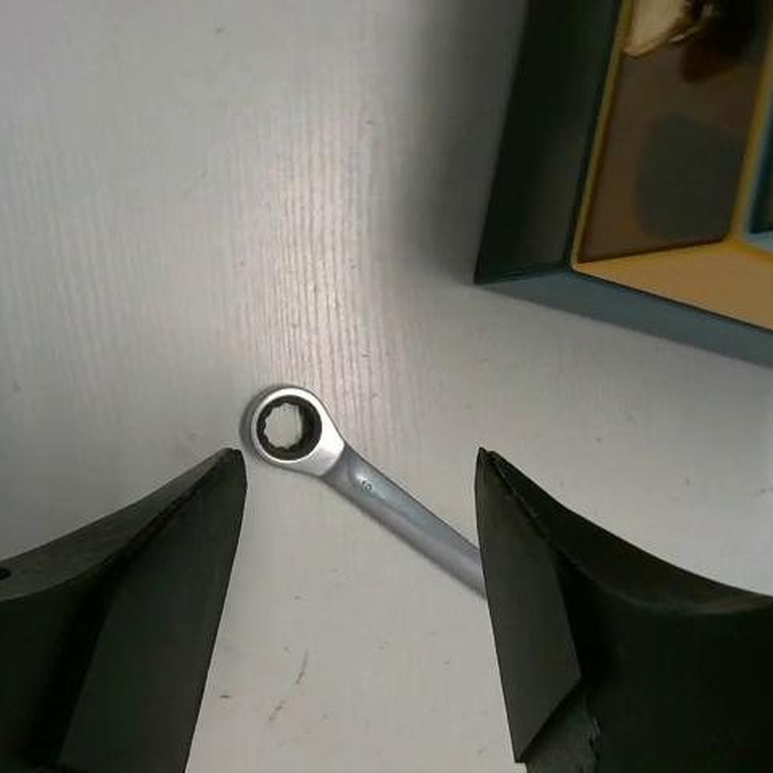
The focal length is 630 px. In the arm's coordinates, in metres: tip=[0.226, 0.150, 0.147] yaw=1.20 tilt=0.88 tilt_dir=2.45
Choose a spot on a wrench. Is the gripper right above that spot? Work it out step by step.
Wrench: pixel (322, 454)
Spot straight below the gripper: (263, 414)
Offset right in the image ~ 0.027 m
Offset up in the image ~ -0.019 m
Image right, in the arm's axes = (cos(yaw), sin(yaw)) = (cos(1.20), sin(1.20)) = (0.362, 0.932)
Image up, in the arm's axes = (-sin(yaw), cos(yaw)) = (-0.932, 0.362)
Move = offset right * image right + offset up * image up = 0.027 * (0.362, 0.932) + (-0.019) * (-0.932, 0.362) = (0.027, 0.018) m
New position = tip + move = (0.226, 0.150) + (0.027, 0.018) = (0.253, 0.168) m
Length of the move = sqrt(0.027**2 + 0.018**2) = 0.032 m
Lined up (within 0.02 m)? 0.032 >= 0.02, so no
